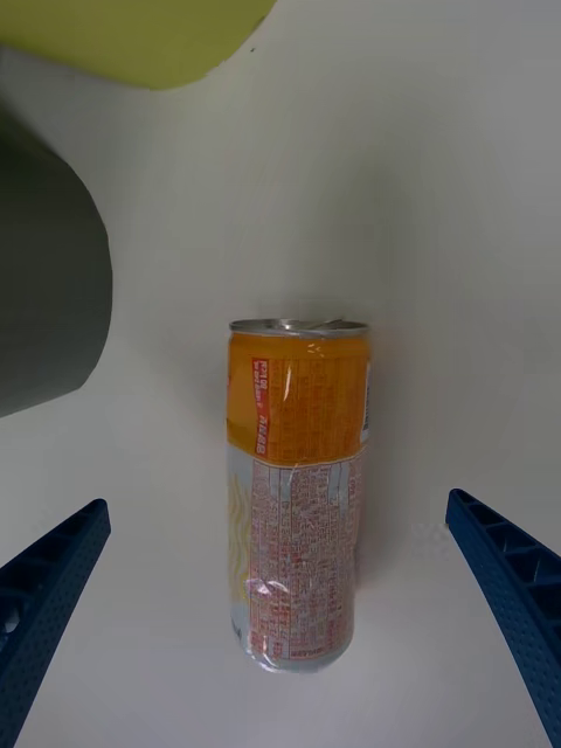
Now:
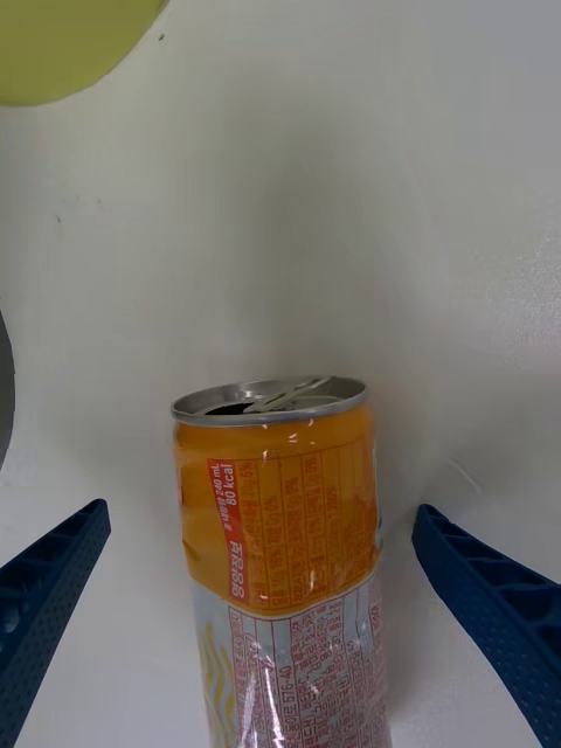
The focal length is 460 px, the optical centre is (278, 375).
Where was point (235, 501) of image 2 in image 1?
[266, 387]
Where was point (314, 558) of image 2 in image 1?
[314, 432]
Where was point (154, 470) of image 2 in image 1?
[209, 380]
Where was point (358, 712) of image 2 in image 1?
[331, 547]
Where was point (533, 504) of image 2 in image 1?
[484, 430]
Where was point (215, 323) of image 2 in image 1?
[268, 271]
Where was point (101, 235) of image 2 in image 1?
[189, 195]
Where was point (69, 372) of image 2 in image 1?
[153, 299]
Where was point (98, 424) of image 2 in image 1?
[170, 341]
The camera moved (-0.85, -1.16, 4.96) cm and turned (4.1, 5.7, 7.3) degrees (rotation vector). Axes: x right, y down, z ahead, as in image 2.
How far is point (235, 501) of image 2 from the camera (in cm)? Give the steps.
Match in image 1: (266, 387)
Lens distortion: small
With the camera's turn undone = (266, 387) rotated by (-4.1, -5.7, -7.3) degrees = (224, 425)
Parallax in y = 425 - 501 = -76 px
Pixels from centre = 425 - 375 = 50 px
Depth = (focal length * move down - pixels from centre * move ahead) / parallax = (460 * (-1.16) - 50 * 4.96) / (-76) = (-533.6 - 248) / (-76) = -781.6 / (-76) = 10.3 cm
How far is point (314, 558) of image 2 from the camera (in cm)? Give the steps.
Match in image 1: (314, 432)
Lens distortion: small
With the camera's turn undone = (314, 432) rotated by (-4.1, -5.7, -7.3) degrees = (278, 463)
Parallax in y = 463 - 558 = -95 px
Pixels from centre = 463 - 375 = 88 px
Depth = (focal length * move down - pixels from centre * move ahead) / parallax = (460 * (-1.16) - 88 * 4.96) / (-95) = (-533.6 - 436.48) / (-95) = -970.08 / (-95) = 10.2 cm
